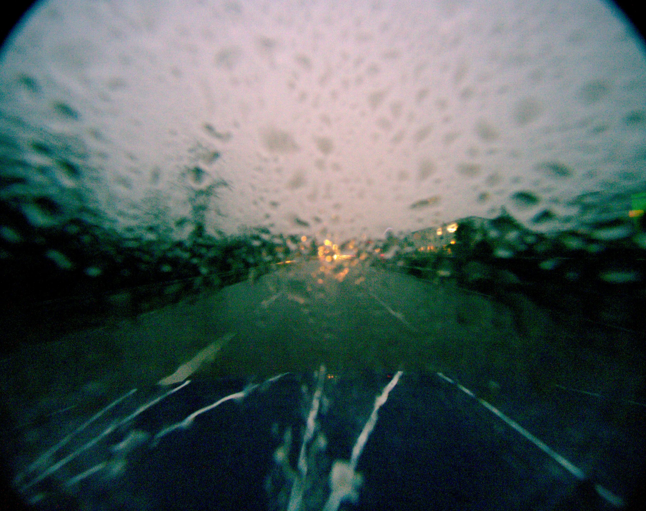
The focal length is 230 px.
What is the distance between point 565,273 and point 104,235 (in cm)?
2523

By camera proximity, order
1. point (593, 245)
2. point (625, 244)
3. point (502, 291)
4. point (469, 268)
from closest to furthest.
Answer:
point (502, 291) → point (469, 268) → point (625, 244) → point (593, 245)

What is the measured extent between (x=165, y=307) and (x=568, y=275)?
43.3 ft

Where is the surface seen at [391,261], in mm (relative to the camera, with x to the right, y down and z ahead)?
(6501, 374, 21891)

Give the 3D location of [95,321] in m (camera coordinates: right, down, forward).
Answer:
(-7.11, 1.98, 7.06)

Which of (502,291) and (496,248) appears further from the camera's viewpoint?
(496,248)

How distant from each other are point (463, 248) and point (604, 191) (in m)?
37.6

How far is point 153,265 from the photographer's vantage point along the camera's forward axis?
15.0 metres

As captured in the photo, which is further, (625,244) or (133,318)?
(625,244)

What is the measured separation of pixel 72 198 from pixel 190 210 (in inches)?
715

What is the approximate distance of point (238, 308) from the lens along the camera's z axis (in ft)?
25.3

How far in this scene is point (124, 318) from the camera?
696 cm

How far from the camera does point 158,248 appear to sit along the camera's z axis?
195ft

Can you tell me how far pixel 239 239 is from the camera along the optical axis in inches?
2380

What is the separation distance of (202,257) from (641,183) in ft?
238

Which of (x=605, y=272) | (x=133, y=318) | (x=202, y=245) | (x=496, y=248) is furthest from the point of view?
(x=496, y=248)

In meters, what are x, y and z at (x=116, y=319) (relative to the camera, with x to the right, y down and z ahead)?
(-6.55, 1.92, 7.13)

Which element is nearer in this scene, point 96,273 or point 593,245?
point 96,273

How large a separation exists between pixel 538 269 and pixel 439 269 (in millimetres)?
5819

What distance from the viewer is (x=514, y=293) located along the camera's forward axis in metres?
7.90

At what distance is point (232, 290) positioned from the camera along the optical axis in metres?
12.0

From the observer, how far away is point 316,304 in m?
7.72

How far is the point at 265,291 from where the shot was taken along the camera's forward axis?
11160mm
